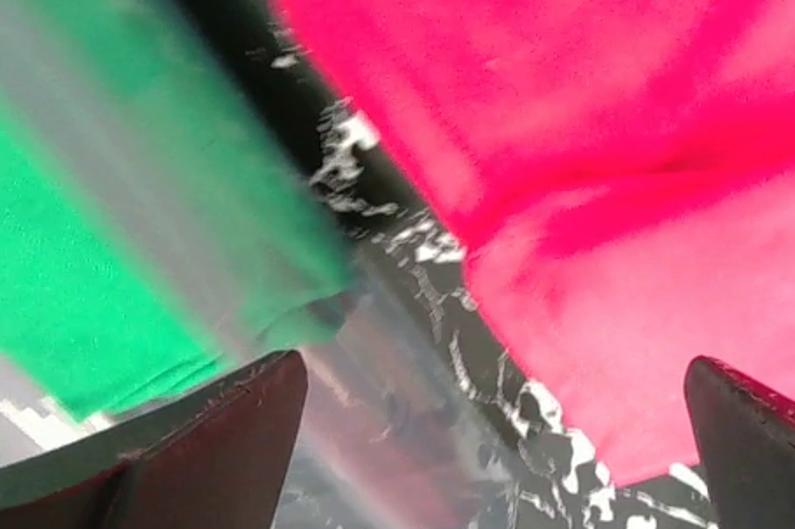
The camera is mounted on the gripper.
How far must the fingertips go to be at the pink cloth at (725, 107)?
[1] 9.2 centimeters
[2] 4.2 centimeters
1
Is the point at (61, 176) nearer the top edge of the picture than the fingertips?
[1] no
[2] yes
2
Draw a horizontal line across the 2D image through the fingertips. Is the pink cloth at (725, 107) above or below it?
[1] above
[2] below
1
